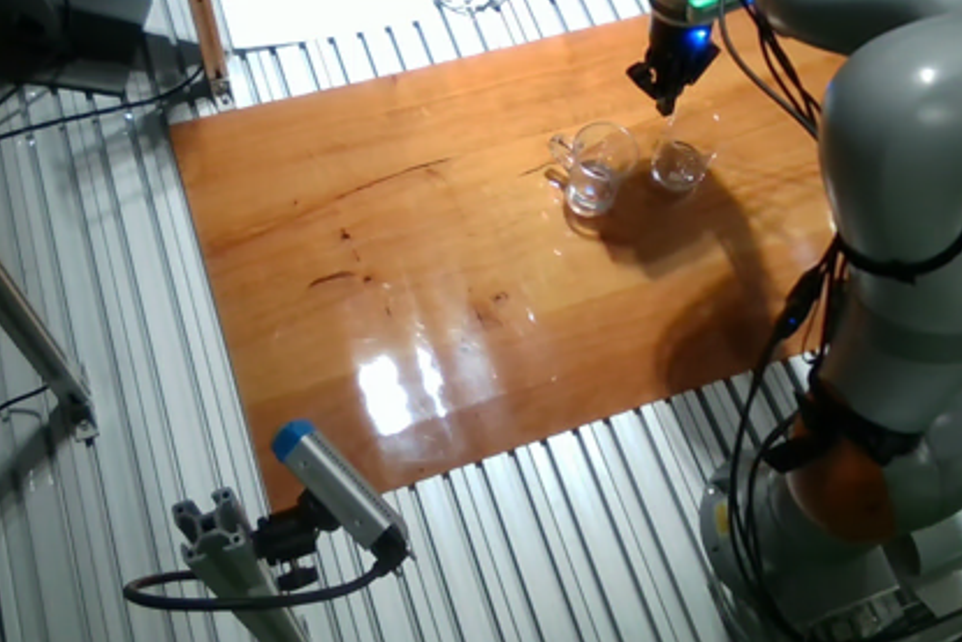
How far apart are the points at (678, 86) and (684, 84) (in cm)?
1.0
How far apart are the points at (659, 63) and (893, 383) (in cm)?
50.7
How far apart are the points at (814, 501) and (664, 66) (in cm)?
54.5
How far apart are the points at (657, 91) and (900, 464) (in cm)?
54.8
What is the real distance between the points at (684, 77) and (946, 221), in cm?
53.6
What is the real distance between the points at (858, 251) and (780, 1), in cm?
22.5
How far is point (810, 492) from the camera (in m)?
0.969
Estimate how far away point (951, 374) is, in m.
0.888
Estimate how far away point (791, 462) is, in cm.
98.6
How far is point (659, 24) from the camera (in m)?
1.219
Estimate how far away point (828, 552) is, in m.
0.992
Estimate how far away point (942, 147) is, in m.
0.759
